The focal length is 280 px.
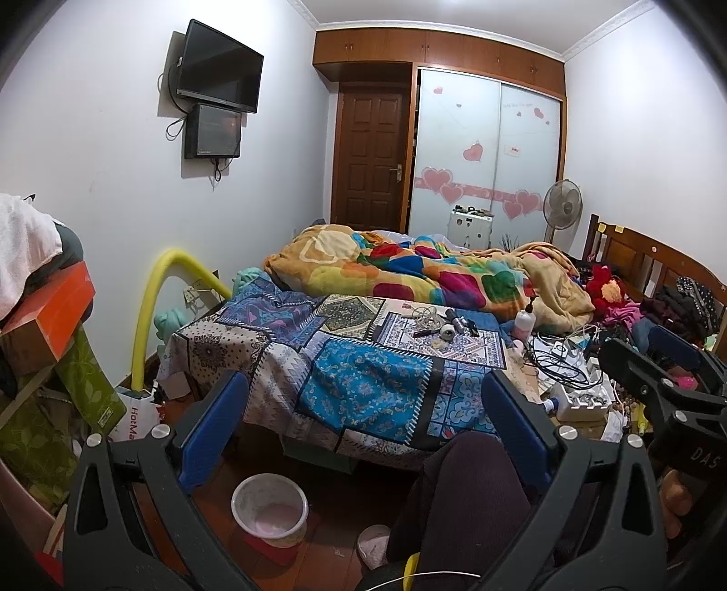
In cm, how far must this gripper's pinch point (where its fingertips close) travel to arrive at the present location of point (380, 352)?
51.7

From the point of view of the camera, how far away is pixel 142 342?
92.9 cm

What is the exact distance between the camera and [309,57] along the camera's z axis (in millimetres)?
1958

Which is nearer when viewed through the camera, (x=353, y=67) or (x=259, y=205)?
(x=259, y=205)

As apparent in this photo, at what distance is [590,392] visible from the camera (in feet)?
1.755

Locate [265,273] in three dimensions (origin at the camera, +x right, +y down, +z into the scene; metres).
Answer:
(-0.374, -0.076, 1.007)

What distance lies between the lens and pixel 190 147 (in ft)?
3.358

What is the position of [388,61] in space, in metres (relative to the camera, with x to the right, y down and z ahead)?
(0.227, -2.179, 1.943)

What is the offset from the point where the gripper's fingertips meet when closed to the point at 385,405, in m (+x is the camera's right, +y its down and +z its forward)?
(0.046, 0.202, 0.425)

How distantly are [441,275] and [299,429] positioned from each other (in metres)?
0.687

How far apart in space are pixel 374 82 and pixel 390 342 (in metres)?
3.141

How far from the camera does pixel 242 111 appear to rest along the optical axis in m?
1.274

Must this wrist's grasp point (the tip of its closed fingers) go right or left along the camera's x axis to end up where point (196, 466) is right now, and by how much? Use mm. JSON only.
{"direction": "left", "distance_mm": 55}

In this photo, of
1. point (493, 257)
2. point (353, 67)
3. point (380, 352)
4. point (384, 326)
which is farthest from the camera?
point (353, 67)

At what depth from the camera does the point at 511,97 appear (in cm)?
188.4

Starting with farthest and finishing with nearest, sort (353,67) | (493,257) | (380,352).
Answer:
(353,67) > (493,257) > (380,352)

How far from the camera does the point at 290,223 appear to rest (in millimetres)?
2457

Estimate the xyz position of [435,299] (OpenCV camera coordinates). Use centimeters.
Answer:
(24.1, 1.9, 91.6)

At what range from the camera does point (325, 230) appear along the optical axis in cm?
120.2

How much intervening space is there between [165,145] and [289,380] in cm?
119.7

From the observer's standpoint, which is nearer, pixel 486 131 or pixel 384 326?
pixel 384 326

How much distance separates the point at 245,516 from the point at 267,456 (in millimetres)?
308

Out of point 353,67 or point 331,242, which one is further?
point 353,67

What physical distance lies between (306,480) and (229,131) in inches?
66.06

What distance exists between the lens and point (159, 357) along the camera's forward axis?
1.035 metres

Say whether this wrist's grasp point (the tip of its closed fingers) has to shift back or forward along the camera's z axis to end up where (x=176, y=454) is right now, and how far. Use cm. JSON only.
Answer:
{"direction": "back", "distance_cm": 6.8}

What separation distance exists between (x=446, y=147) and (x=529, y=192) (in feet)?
2.974
